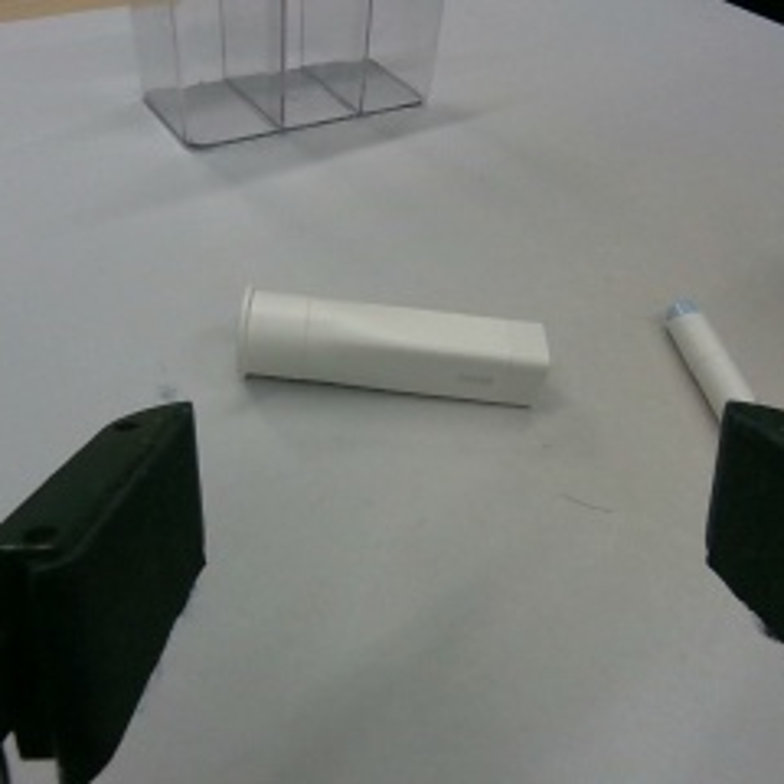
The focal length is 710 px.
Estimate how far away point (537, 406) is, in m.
0.216
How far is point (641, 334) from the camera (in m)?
0.247
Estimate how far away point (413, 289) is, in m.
0.249
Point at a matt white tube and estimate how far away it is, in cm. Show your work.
Position in the image: (393, 347)
Edges: (241, 331), (549, 367)
Size in pixels = √((549 - 241)² + (367 - 331)²) = 310 px
True size ≈ 8.7 cm
Depth = focal length · true size / size in pixels = 710 · 8.7 / 310 = 19.9 cm
